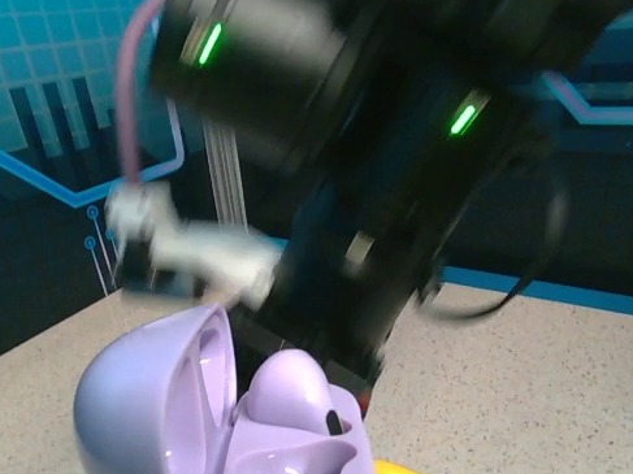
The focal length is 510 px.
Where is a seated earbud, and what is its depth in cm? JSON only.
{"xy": [289, 396], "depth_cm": 7.4}
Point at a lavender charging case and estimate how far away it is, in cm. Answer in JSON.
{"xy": [177, 455], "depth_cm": 6.0}
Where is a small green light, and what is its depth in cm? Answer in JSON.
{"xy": [215, 34], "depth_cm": 14.8}
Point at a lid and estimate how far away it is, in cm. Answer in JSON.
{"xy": [156, 394], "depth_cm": 5.6}
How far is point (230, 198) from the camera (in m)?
0.90
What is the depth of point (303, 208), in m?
0.20
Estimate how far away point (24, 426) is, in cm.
50.8
